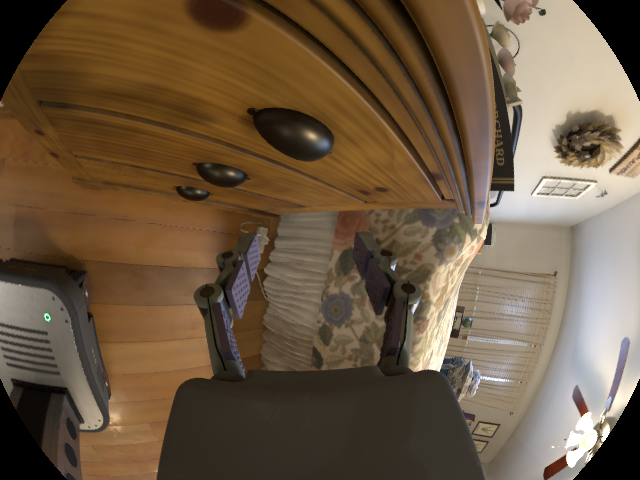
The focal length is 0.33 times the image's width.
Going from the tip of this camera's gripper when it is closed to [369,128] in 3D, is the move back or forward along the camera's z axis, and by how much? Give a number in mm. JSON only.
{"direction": "forward", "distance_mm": 26}

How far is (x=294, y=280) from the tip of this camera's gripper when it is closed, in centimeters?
66.8

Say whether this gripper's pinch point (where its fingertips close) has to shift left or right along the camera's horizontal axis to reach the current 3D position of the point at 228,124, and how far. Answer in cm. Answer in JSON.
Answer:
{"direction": "left", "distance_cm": 8.0}

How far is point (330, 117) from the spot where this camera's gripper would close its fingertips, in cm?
11.6

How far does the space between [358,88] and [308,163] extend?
150 millimetres

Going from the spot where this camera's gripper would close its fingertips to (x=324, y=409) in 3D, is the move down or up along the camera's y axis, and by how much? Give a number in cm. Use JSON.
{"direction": "down", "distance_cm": 2.7}

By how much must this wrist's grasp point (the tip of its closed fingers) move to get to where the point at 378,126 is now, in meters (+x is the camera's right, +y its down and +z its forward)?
(0.060, -0.109, 0.020)

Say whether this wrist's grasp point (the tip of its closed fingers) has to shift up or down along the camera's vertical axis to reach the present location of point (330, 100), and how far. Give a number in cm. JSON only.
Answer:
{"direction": "up", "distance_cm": 11.4}

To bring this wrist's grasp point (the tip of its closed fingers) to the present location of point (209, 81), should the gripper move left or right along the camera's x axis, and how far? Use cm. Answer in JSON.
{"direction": "left", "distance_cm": 7.0}

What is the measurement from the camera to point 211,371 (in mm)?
691

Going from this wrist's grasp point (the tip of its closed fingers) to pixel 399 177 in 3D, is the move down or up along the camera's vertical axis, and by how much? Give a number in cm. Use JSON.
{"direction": "up", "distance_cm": 9.9}

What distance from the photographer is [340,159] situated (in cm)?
24.2

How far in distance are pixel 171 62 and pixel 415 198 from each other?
0.401 m

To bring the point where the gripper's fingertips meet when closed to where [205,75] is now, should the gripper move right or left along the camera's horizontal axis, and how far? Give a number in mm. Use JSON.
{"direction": "left", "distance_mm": 70}

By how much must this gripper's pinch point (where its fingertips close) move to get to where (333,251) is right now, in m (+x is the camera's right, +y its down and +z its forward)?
(0.054, 0.027, 0.557)

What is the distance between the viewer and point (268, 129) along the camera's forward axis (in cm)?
15.4

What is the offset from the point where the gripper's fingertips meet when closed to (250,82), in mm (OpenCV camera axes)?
(-40, -121, -27)

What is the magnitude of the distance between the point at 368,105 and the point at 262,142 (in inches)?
4.96

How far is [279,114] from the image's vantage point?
146 millimetres

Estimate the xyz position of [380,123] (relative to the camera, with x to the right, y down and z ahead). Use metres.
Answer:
(0.051, -0.099, 0.154)
